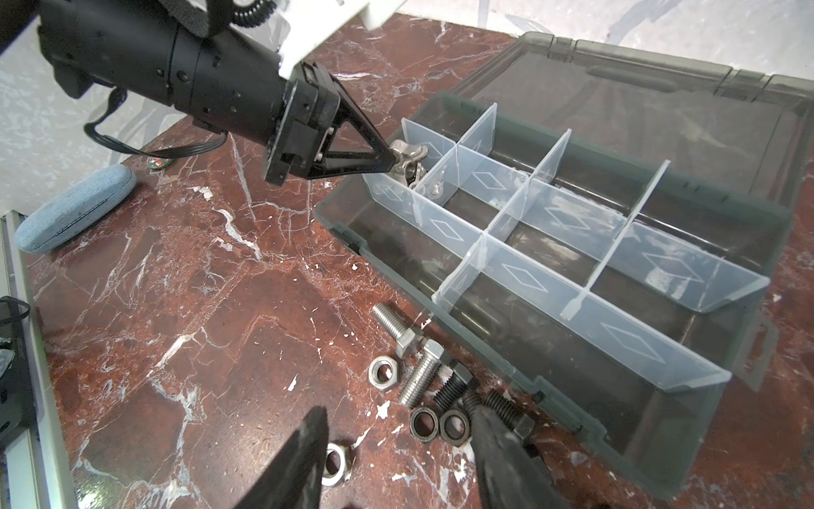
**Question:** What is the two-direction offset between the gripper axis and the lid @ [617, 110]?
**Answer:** right 25.2 cm; up 8.0 cm

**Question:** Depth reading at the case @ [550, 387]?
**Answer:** about 16.7 cm

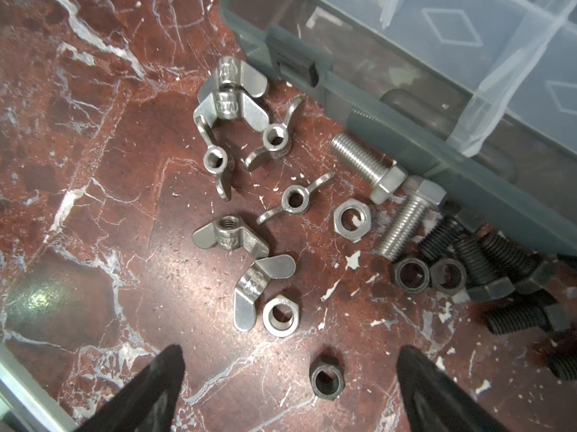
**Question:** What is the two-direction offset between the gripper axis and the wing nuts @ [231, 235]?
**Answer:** left 3.5 cm; up 0.7 cm

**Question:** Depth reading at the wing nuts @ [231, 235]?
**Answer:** about 15.8 cm

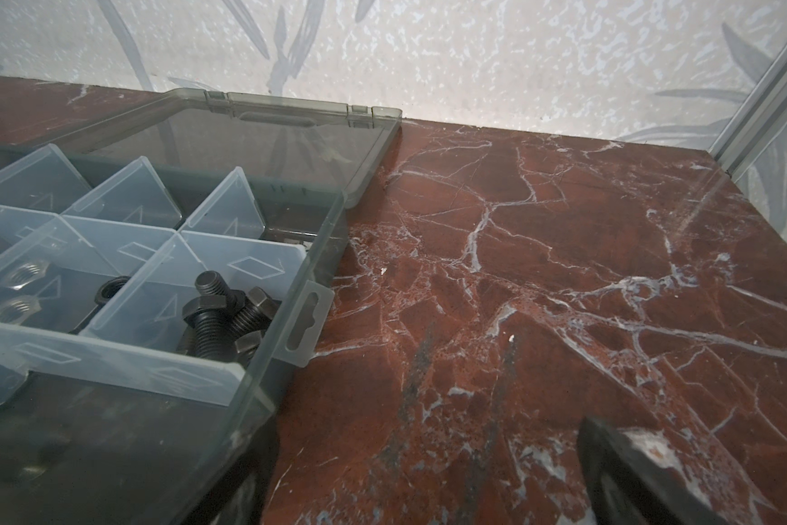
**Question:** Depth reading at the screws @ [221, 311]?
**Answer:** about 17.5 cm

